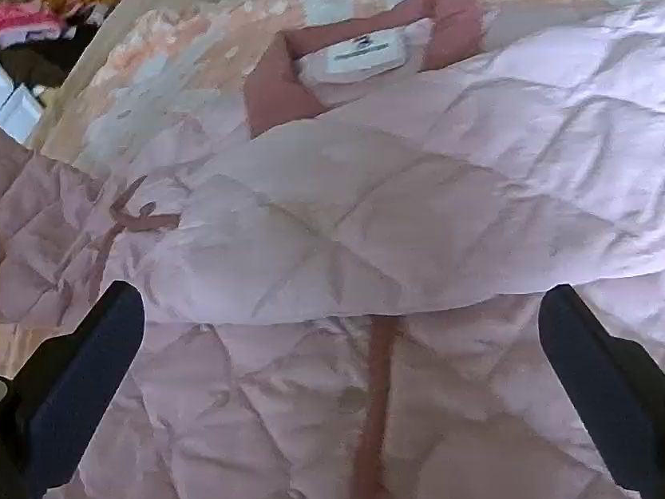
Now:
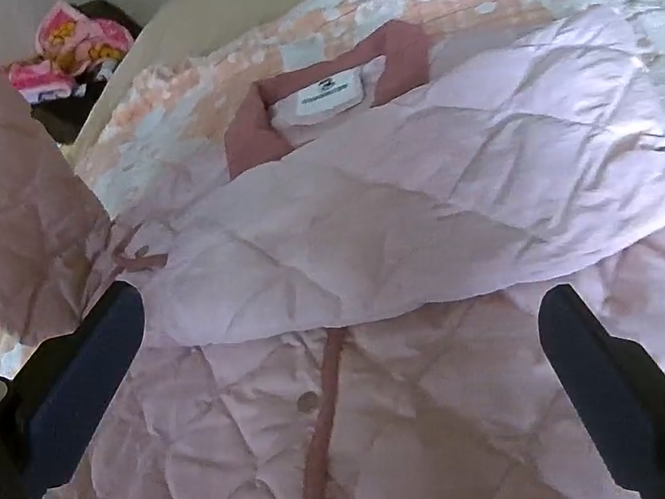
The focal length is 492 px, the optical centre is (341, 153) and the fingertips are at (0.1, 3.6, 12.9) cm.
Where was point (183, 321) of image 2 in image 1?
[198, 296]
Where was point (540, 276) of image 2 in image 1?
[627, 272]
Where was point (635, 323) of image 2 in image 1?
out of view
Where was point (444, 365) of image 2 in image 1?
[518, 363]
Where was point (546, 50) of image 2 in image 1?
[622, 34]
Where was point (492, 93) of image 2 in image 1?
[567, 71]
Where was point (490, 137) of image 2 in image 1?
[570, 117]
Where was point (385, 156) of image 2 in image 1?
[446, 126]
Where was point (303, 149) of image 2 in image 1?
[344, 109]
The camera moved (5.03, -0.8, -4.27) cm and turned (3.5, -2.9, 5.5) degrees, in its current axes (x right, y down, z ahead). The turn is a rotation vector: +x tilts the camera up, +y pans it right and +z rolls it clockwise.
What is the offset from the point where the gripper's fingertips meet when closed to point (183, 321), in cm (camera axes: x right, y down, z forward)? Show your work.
Match in image 1: (198, 296)
Lens distortion: too large to triangulate
Depth ≈ 31.9 cm
Right of the camera ≈ -11.2 cm
Down from the camera ≈ 11.8 cm
From the fingertips = (right, down, depth) - fingertips = (-11.2, 11.8, 31.9) - (0.1, 3.6, 12.9) = (-11.3, 8.2, 19.0) cm
Between the fingers? no
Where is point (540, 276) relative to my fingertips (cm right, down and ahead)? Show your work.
Match in image 1: (627, 272)
Lens distortion: too large to triangulate
Depth ≈ 23.8 cm
Right of the camera ≈ 10.5 cm
Down from the camera ≈ 6.5 cm
From the fingertips = (right, down, depth) - fingertips = (10.5, 6.5, 23.8) - (0.1, 3.6, 12.9) = (10.4, 2.9, 10.9) cm
Between the fingers? no
